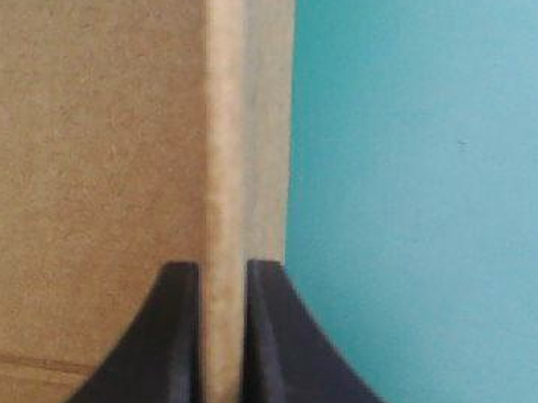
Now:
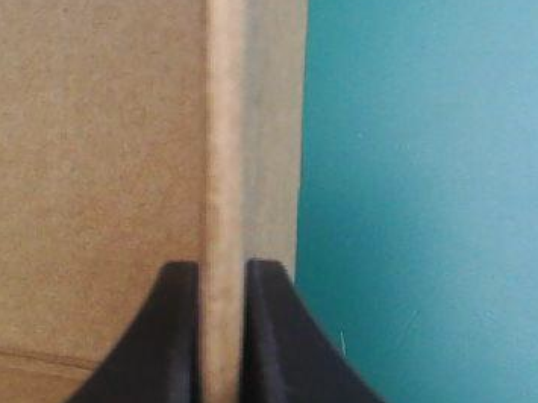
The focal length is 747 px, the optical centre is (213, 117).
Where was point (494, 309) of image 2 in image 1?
[404, 307]
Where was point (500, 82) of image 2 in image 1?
[406, 130]
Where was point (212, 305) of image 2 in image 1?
moved
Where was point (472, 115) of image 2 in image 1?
[384, 156]
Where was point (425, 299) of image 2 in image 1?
[350, 302]
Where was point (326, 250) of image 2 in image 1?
hidden
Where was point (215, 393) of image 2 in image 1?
moved
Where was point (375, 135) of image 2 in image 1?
[309, 173]
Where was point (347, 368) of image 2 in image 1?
on the gripper
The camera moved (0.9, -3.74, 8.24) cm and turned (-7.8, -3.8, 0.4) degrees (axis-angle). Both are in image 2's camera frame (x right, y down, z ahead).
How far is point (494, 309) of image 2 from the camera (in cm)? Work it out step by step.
In image 1: (404, 307)
Lens distortion: small
Corrected for the turn = (404, 307) rotated by (7.8, 3.8, -0.4) degrees = (453, 203)
Shift in y = 203 - 309 = -106 px
Pixels from centre = 203 - 117 = 86 px
Depth = (focal length · move down - pixels from centre · move ahead) / shift = (747 · (-3.74) - 86 · 8.24) / (-106) = (-2793.78 - 708.64) / (-106) = -3502.42 / (-106) = 33.0 cm
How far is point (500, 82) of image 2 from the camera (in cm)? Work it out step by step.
In image 1: (406, 130)
Lens distortion: small
Corrected for the turn = (406, 130) rotated by (7.8, 3.8, -0.4) degrees = (461, 26)
Shift in y = 26 - 82 = -56 px
Pixels from centre = 26 - 117 = -91 px
Depth = (focal length · move down - pixels from centre · move ahead) / shift = (747 · (-3.74) - (-91) · 8.24) / (-56) = (-2793.78 - (-749.84)) / (-56) = -2043.94 / (-56) = 36.5 cm
